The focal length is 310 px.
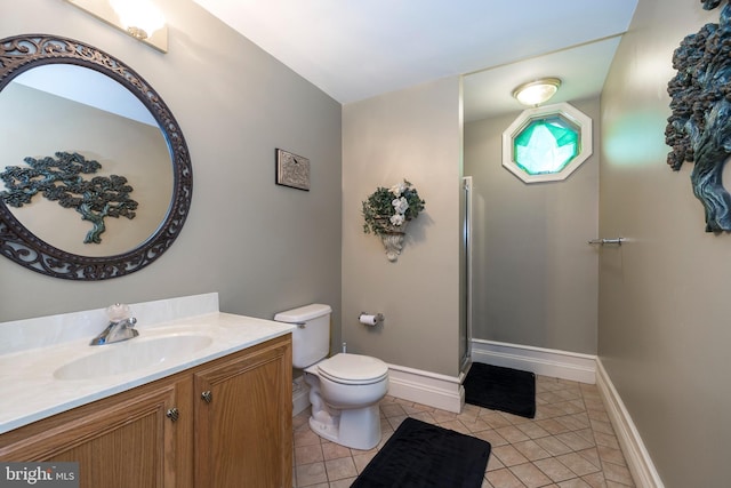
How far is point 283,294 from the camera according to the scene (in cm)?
206

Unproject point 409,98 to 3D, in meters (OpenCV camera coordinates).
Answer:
(0.34, -1.13, 2.39)

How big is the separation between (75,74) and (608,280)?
10.5ft

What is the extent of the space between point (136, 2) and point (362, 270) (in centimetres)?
203

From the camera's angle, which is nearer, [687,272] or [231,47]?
[687,272]

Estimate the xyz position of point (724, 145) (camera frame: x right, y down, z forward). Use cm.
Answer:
(94, -26, 80)

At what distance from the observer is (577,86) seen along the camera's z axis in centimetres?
246

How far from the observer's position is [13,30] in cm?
103

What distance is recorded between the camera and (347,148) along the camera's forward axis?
2648mm

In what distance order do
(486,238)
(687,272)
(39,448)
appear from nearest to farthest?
(39,448)
(687,272)
(486,238)

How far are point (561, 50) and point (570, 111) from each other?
2.97 ft

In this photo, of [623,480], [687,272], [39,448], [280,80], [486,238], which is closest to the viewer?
[39,448]

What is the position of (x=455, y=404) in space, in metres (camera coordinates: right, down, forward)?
(0.64, 1.15, 2.20)

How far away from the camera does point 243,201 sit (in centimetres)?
180

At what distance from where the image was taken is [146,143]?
136cm

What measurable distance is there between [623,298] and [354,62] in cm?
228

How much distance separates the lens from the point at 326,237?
97.7 inches

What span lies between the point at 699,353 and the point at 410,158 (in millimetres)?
1872

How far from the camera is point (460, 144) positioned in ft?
7.32

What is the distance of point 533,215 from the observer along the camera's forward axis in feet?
9.34

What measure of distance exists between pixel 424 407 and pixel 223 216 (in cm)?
193

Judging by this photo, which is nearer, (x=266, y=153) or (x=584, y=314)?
(x=266, y=153)

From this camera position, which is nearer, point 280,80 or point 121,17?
point 121,17
